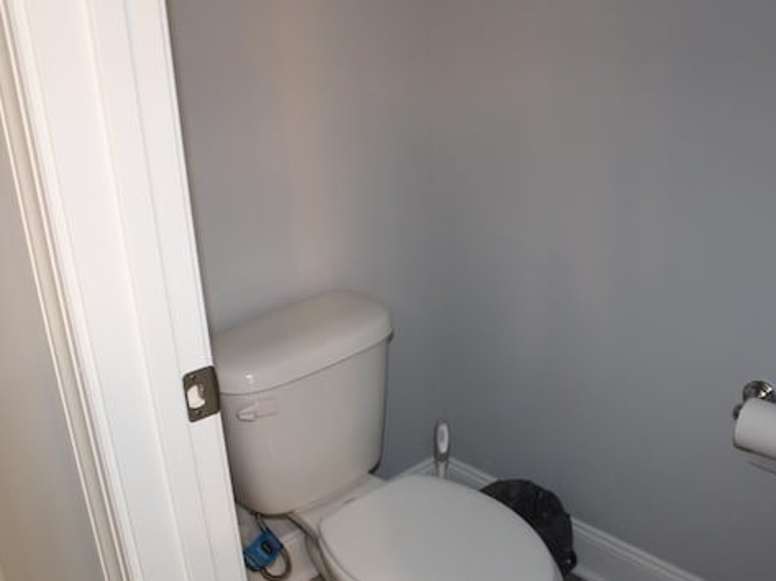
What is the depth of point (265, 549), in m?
1.899
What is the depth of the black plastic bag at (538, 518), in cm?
203.3
